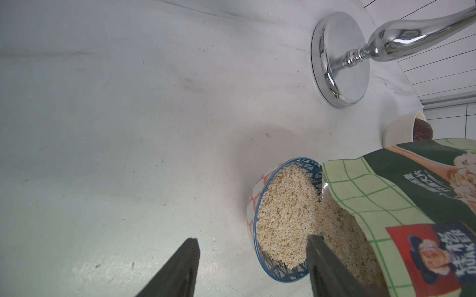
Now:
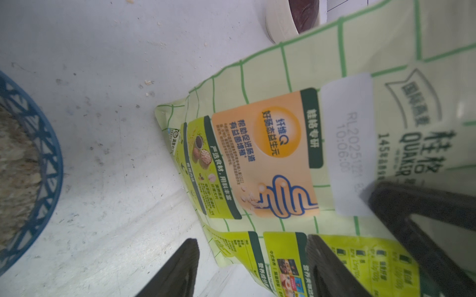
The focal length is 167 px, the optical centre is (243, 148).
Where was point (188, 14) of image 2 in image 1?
[345, 139]
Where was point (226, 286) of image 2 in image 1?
out of view
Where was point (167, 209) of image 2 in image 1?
hidden
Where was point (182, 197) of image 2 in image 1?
hidden
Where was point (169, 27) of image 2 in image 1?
[337, 147]
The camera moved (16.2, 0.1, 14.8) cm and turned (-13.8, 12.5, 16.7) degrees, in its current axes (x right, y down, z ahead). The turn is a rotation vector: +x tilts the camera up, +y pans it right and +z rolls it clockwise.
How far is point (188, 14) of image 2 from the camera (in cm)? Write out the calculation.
In image 1: (345, 139)
Lens distortion: small, but non-square pixels can throw off triangulation
Depth ≈ 18.7 cm
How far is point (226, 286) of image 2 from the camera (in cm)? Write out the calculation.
In image 1: out of view, so can't triangulate
Depth ≈ 23.4 cm
